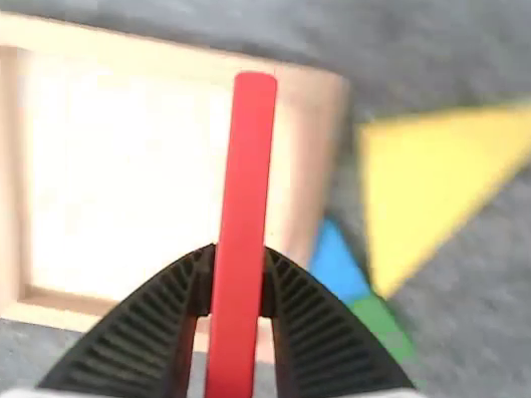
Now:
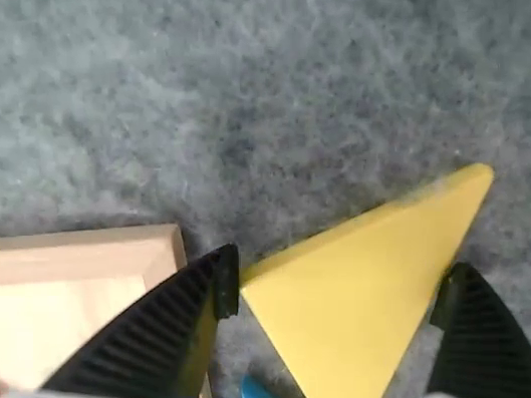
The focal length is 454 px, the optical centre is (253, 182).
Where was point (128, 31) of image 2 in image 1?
out of view
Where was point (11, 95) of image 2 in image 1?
out of view
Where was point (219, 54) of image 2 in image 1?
out of view
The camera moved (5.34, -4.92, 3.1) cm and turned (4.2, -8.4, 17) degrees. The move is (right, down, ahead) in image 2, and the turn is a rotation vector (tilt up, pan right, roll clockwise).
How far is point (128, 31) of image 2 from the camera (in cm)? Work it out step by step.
Match in image 1: out of view, so can't triangulate
Depth ≈ 11.0 cm
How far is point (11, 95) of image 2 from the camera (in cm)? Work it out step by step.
Match in image 1: out of view, so can't triangulate
Depth ≈ 11.8 cm
